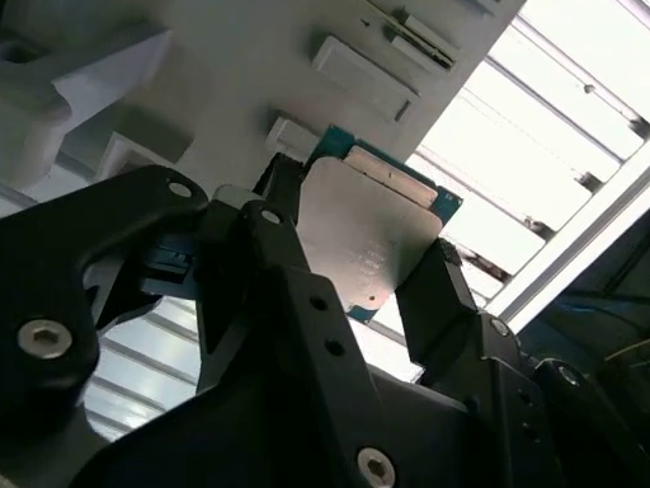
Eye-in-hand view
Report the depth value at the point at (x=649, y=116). The point at (x=649, y=116) sits about 28.2 cm away.
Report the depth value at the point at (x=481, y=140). The point at (x=481, y=140) sits about 28.8 cm away.
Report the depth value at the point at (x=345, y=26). The point at (x=345, y=26) sits about 25.2 cm away.
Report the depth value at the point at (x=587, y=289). The point at (x=587, y=289) sits about 126.6 cm away.
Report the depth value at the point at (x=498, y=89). The point at (x=498, y=89) sits about 27.4 cm away.
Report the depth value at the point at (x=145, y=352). The point at (x=145, y=352) sits about 36.6 cm away.
